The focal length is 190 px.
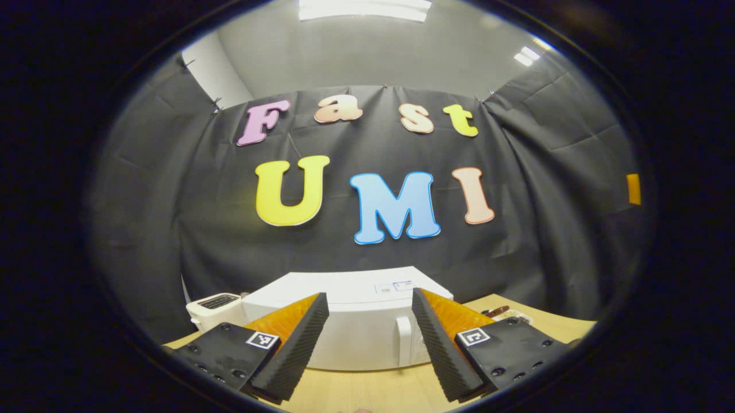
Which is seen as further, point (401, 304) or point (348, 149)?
point (348, 149)

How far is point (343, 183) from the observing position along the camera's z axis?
0.768 meters

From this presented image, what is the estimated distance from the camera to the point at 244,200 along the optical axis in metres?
0.688

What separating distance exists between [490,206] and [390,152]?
0.593m

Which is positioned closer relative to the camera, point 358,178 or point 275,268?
point 275,268

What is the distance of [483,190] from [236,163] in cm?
128.3

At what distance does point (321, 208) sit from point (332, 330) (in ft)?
1.794

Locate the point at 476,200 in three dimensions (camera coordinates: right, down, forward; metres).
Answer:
(0.540, -0.052, 0.794)

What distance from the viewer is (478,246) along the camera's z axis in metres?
0.725

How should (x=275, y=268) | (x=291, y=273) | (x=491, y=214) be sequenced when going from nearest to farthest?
1. (x=291, y=273)
2. (x=275, y=268)
3. (x=491, y=214)

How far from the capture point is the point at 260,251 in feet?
2.125

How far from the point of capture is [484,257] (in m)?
0.707

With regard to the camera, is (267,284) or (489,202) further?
(489,202)

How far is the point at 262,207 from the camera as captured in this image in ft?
2.261

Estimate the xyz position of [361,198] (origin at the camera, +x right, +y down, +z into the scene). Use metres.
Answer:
(-0.026, -0.055, 0.759)

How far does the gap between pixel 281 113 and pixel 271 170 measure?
1.511ft

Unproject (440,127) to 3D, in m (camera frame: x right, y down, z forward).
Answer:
(0.424, -0.551, 0.916)

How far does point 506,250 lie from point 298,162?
1.121m

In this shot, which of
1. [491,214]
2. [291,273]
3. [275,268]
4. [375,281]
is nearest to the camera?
[375,281]

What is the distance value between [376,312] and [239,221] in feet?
2.321

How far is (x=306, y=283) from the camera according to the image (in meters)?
0.450

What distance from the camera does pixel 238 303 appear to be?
1.398 feet

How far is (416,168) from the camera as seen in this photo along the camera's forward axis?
81.8 centimetres
